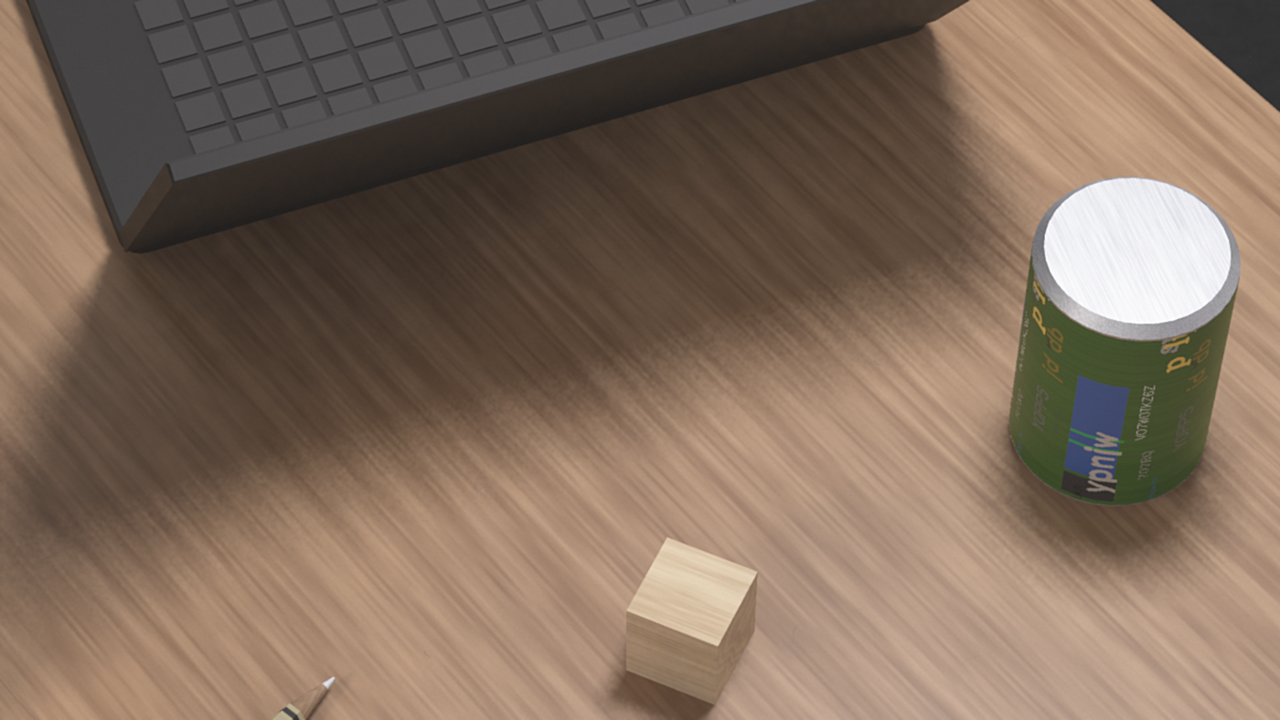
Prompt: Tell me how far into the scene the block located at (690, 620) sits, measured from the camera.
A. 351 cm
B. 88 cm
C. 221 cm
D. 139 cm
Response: D

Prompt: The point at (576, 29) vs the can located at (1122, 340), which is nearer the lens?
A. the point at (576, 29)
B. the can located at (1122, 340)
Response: B

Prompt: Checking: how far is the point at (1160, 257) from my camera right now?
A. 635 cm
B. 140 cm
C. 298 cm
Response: B

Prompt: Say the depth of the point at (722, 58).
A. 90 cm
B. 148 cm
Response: B

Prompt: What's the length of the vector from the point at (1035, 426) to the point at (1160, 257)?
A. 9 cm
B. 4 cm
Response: A

